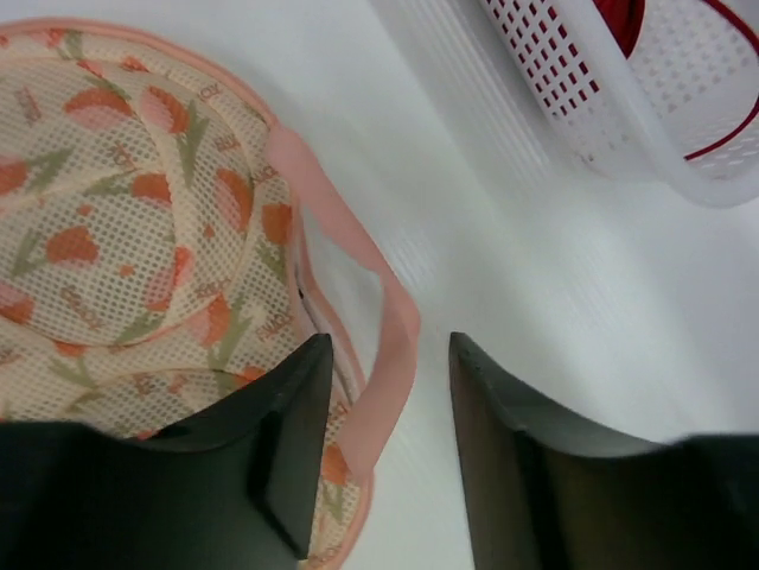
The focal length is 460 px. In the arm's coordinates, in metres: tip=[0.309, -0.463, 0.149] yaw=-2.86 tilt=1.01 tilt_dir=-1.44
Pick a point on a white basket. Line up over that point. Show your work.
White basket: at (638, 113)
Spot straight below the gripper: (343, 343)
Error right in the image: about 0.120 m
Error up in the image: about 0.102 m
Image right, in the arm's axes = (cos(yaw), sin(yaw)) = (cos(-2.86), sin(-2.86)) = (-0.961, -0.278)
Image up, in the arm's axes = (-sin(yaw), cos(yaw)) = (0.278, -0.961)
Move = error right * image right + error up * image up = 0.120 * (-0.961, -0.278) + 0.102 * (0.278, -0.961) = (-0.087, -0.131) m
New position = tip + move = (0.309, -0.463) + (-0.087, -0.131) = (0.222, -0.594) m
Length of the move = sqrt((-0.087)^2 + (-0.131)^2) = 0.157 m
Lined up before the move (within 0.02 m)? 0.157 >= 0.02, so no
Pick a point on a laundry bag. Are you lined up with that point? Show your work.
Laundry bag: at (157, 273)
Spot straight below the gripper: (343, 343)
Error right in the image: about -0.091 m
Error up in the image: about 0.032 m
Image right, in the arm's axes = (cos(yaw), sin(yaw)) = (cos(-2.86), sin(-2.86)) = (-0.961, -0.278)
Image up, in the arm's axes = (-sin(yaw), cos(yaw)) = (0.278, -0.961)
Move = error right * image right + error up * image up = -0.091 * (-0.961, -0.278) + 0.032 * (0.278, -0.961) = (0.096, -0.005) m
New position = tip + move = (0.309, -0.463) + (0.096, -0.005) = (0.405, -0.468) m
Length of the move = sqrt(0.096^2 + (-0.005)^2) = 0.096 m
Lined up (within 0.02 m)? 0.096 >= 0.02, so no
